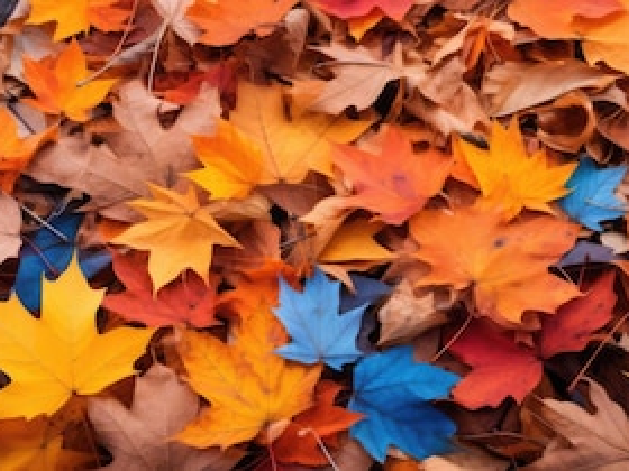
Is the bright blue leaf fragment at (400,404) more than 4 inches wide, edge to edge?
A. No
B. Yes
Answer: A
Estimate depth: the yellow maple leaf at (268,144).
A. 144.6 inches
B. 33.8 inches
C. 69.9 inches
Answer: B
